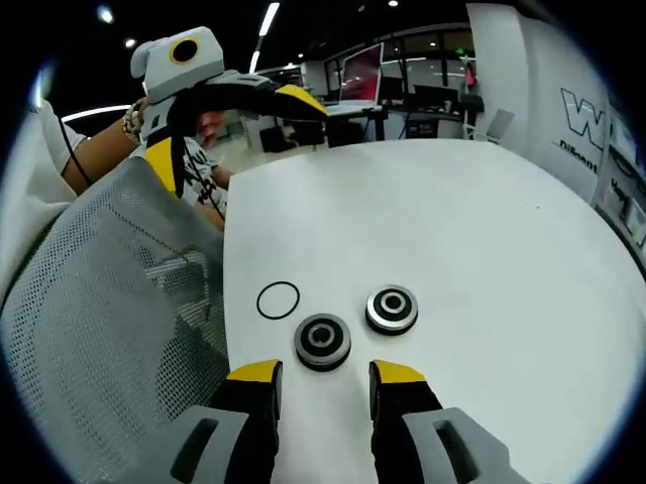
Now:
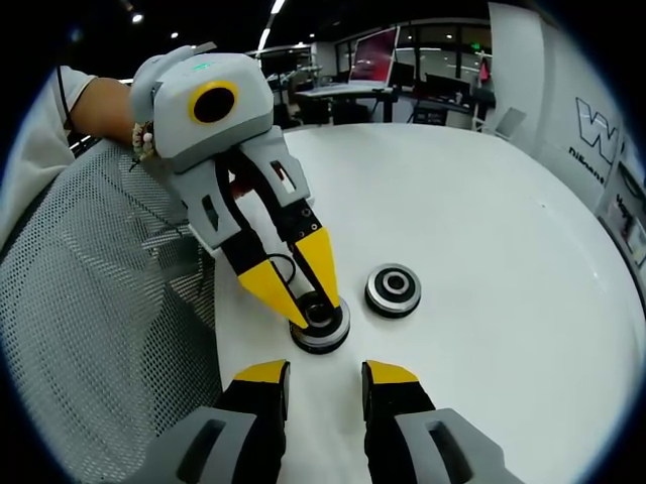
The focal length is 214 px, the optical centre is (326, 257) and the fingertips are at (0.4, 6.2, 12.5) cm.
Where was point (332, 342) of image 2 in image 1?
[335, 360]
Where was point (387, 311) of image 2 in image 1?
[386, 329]
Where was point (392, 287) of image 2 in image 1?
[390, 307]
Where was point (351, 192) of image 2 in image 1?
[347, 215]
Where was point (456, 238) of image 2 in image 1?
[451, 252]
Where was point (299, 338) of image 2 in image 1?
[304, 357]
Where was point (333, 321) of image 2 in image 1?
[335, 340]
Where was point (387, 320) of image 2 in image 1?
[386, 337]
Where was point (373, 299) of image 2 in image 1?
[373, 320]
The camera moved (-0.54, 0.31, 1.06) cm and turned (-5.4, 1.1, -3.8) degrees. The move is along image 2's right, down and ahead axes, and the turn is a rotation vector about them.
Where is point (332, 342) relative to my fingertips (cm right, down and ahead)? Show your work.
Match in image 1: (335, 360)
Lens distortion: small
Without the rotation = (335, 360) rotated by (5.4, -1.1, 3.8) degrees = (325, 336)
Disparity in x = 325 − 332 = -7 px, too small to triangulate
Depth ≈ 13.0 cm
Right of the camera ≈ 0.4 cm
Down from the camera ≈ 5.5 cm
Offset = (right, down, depth) − fingertips = (0.4, 5.5, 13.0) − (0.4, 6.2, 12.5) = (0.0, -0.7, 0.5) cm
If I closed now, would that point be between the fingertips? yes
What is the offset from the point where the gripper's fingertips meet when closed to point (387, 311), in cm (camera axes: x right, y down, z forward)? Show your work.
Match in image 1: (386, 329)
Lens distortion: too large to triangulate
Depth ≈ 14.3 cm
Right of the camera ≈ 4.3 cm
Down from the camera ≈ 3.7 cm
Offset = (right, down, depth) − fingertips = (4.3, 3.7, 14.3) − (0.4, 6.2, 12.5) = (3.9, -2.5, 1.8) cm
If I closed now, would that point be between the fingertips? no
